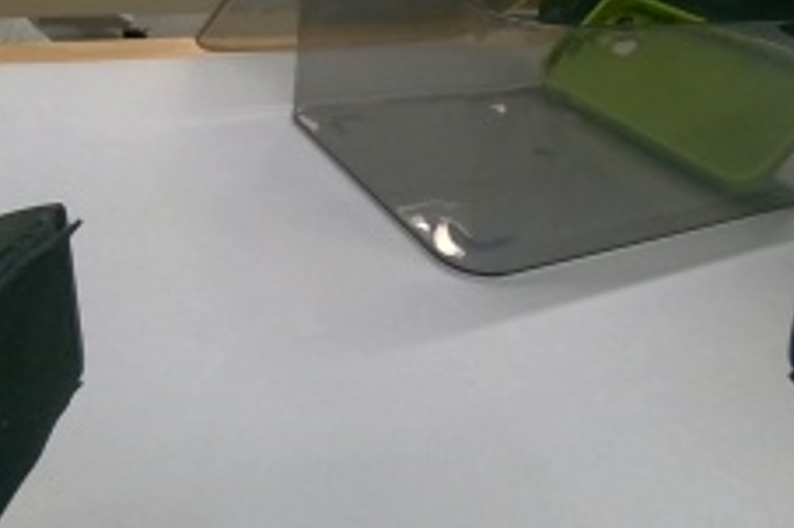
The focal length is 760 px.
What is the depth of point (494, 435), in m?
0.21
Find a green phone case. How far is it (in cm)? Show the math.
Location: (704, 89)
Endpoints: (656, 148), (716, 29)
Size in the image = sqrt((716 - 656)^2 + (148 - 29)^2) = 133 px
Actual size ≈ 4.9 cm
Depth = focal length * actual size / size in the image = 760 * 4.9 / 133 = 28.0 cm
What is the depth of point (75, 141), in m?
0.34
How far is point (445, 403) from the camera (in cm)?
22.4
